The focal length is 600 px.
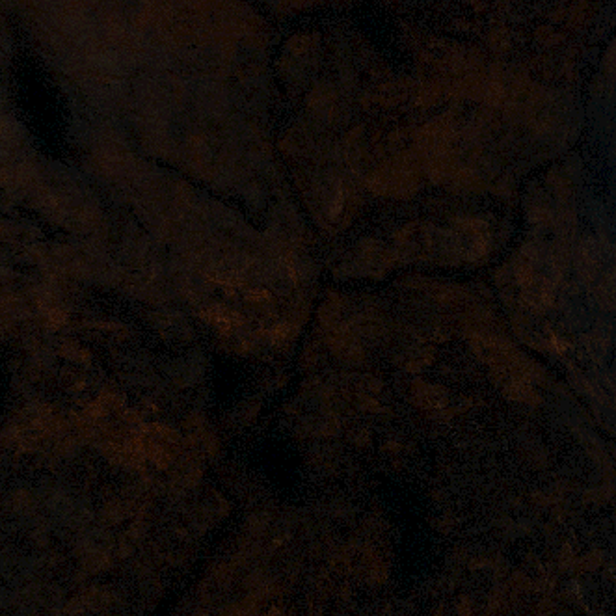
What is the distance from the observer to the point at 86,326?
7.51 ft

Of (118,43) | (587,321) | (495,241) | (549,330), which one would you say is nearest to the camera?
(118,43)

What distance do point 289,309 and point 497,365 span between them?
1205 mm

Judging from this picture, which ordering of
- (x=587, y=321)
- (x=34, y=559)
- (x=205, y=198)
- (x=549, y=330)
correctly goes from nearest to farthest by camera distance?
1. (x=34, y=559)
2. (x=205, y=198)
3. (x=549, y=330)
4. (x=587, y=321)

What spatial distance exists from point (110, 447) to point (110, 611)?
56cm

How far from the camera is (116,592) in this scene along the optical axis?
2092mm

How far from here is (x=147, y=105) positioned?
8.16ft

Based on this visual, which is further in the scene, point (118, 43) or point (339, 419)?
point (339, 419)

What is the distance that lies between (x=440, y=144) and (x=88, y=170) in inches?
79.7

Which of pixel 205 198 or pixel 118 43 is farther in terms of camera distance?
pixel 205 198

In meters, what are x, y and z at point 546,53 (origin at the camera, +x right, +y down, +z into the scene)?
(1.35, -1.44, 3.39)

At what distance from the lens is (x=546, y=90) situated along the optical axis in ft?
11.8

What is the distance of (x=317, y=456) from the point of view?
2.80 meters

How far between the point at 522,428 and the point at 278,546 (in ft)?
5.05

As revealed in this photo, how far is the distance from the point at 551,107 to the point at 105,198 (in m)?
2.76

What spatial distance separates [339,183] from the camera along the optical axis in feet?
10.6

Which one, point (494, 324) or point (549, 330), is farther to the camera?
point (549, 330)

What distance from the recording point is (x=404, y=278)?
10.9ft

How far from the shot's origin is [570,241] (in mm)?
4156

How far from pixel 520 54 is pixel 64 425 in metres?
3.02

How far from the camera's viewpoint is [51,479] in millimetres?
2099

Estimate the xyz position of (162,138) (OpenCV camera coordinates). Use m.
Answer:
(-0.62, -0.72, 2.56)

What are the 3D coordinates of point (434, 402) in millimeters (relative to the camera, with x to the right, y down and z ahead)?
(677, 510, 3161)
